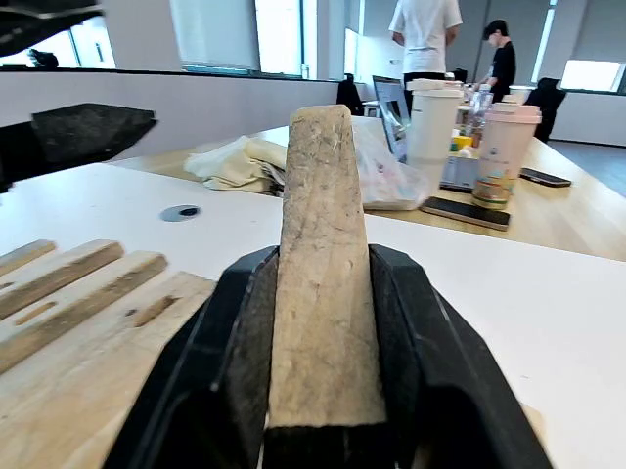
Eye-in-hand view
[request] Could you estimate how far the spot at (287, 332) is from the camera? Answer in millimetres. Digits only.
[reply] 77
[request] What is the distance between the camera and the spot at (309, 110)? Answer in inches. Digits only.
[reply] 5.4
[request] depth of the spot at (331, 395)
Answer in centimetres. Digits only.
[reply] 6.8
